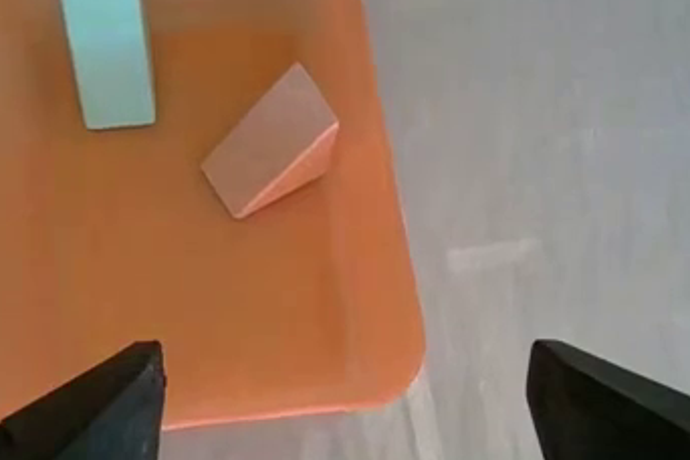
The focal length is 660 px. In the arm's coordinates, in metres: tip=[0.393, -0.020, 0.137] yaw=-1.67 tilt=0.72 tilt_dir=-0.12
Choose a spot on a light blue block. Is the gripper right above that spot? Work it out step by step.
Light blue block: pixel (105, 47)
Spot straight below the gripper: (300, 453)
Gap right in the picture ≈ -0.075 m
Gap up in the picture ≈ 0.145 m
Picture right, in the arm's axes = (cos(yaw), sin(yaw)) = (cos(-1.67), sin(-1.67)) = (-0.099, -0.995)
Picture up, in the arm's axes = (-sin(yaw), cos(yaw)) = (0.995, -0.099)
Move = gap right × picture right + gap up × picture up = -0.075 × (-0.099, -0.995) + 0.145 × (0.995, -0.099) = (0.152, 0.060) m
New position = tip + move = (0.393, -0.020) + (0.152, 0.060) = (0.545, 0.040) m
Distance to move = √(0.152² + 0.060²) = 0.163 m
Lined up (within 0.02 m)? 0.163 ≥ 0.02, so no
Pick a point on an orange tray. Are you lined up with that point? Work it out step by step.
Orange tray: pixel (180, 339)
Spot straight below the gripper: (300, 453)
Gap right in the picture ≈ -0.044 m
Gap up in the picture ≈ 0.040 m
Picture right, in the arm's axes = (cos(yaw), sin(yaw)) = (cos(-1.67), sin(-1.67)) = (-0.099, -0.995)
Picture up, in the arm's axes = (-sin(yaw), cos(yaw)) = (0.995, -0.099)
Move = gap right × picture right + gap up × picture up = -0.044 × (-0.099, -0.995) + 0.040 × (0.995, -0.099) = (0.044, 0.040) m
New position = tip + move = (0.393, -0.020) + (0.044, 0.040) = (0.437, 0.020) m
Distance to move = √(0.044² + 0.040²) = 0.059 m
Lined up (within 0.02 m)? 0.059 ≥ 0.02, so no
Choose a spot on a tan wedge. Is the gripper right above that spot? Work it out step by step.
Tan wedge: pixel (271, 142)
Spot straight below the gripper: (300, 453)
Gap right in the picture ≈ -0.012 m
Gap up in the picture ≈ 0.108 m
Picture right, in the arm's axes = (cos(yaw), sin(yaw)) = (cos(-1.67), sin(-1.67)) = (-0.099, -0.995)
Picture up, in the arm's axes = (-sin(yaw), cos(yaw)) = (0.995, -0.099)
Move = gap right × picture right + gap up × picture up = -0.012 × (-0.099, -0.995) + 0.108 × (0.995, -0.099) = (0.109, 0.001) m
New position = tip + move = (0.393, -0.020) + (0.109, 0.001) = (0.502, -0.019) m
Distance to move = √(0.109² + 0.001²) = 0.109 m
Lined up (within 0.02 m)? 0.109 ≥ 0.02, so no
